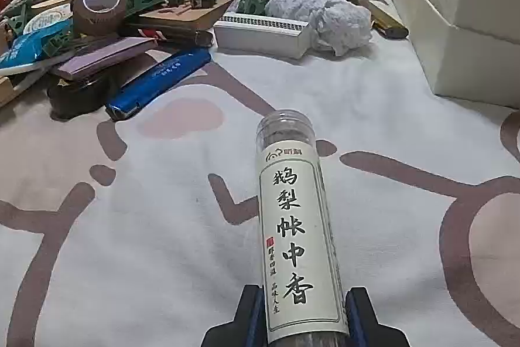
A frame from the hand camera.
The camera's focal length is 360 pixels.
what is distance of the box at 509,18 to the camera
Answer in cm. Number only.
16.8
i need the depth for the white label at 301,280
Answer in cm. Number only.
10.1
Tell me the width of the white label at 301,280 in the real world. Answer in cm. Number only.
2.2
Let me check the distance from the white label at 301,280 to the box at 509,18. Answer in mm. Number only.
191
